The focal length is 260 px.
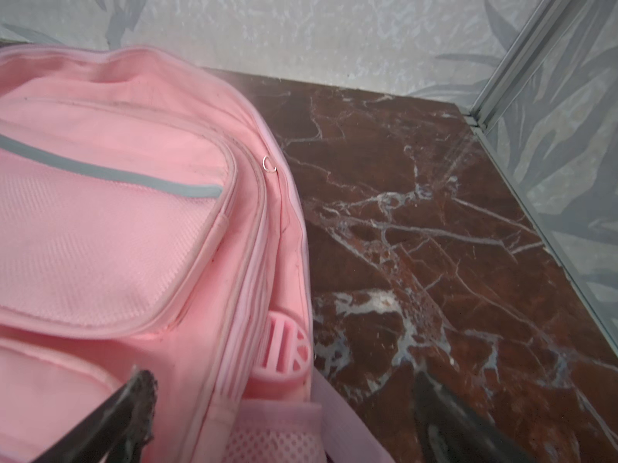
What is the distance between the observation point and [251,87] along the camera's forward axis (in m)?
0.364

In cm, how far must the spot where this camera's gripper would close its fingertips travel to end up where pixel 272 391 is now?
2.7

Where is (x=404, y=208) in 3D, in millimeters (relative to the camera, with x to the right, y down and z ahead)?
(94, -22, 274)

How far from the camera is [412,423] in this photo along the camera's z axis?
0.535 ft

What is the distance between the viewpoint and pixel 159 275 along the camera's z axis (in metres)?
0.122

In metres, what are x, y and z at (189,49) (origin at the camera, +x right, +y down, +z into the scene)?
(-0.188, -0.264, 0.389)

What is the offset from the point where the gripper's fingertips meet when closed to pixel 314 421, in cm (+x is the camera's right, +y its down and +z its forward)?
(1.2, 2.4, 1.7)

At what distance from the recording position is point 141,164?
0.167 m

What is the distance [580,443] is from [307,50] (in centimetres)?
47.5

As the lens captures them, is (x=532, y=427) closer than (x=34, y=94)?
Yes

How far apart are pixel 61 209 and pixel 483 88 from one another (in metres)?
0.570

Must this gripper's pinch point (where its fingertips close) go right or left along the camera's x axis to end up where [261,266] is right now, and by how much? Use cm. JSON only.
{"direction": "left", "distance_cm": 1.8}

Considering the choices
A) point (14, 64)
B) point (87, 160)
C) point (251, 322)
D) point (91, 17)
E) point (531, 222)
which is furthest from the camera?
point (91, 17)

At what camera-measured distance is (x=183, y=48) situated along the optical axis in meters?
0.386

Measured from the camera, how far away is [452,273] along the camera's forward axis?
0.237 meters

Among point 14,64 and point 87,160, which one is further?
point 14,64

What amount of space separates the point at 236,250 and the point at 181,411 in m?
0.075

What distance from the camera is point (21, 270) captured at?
0.373 feet

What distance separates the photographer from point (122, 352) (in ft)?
0.340

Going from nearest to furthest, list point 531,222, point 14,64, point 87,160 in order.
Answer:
point 87,160 → point 14,64 → point 531,222

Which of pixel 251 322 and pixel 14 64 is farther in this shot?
pixel 14 64

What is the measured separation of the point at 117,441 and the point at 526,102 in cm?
55.8

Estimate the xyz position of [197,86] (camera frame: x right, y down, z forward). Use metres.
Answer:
(-0.096, -0.115, 0.213)

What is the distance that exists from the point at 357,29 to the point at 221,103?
11.41 inches

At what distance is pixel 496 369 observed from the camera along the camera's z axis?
0.638ft

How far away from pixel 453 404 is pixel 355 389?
0.327 ft

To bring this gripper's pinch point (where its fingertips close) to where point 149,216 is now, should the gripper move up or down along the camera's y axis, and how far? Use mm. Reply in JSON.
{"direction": "up", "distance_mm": 59}
